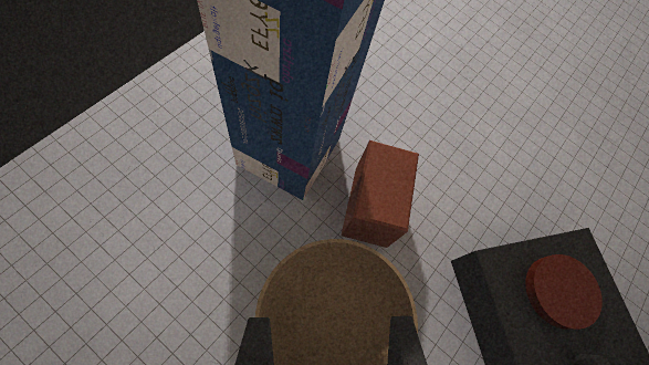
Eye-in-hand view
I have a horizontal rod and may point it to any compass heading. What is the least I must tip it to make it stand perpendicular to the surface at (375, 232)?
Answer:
0 deg.
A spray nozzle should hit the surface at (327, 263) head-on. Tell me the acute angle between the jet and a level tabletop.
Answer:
35 deg.
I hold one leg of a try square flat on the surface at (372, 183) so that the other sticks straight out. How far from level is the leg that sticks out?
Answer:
90 deg.
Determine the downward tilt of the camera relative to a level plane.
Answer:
65 deg.
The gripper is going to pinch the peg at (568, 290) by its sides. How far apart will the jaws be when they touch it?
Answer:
4 cm.
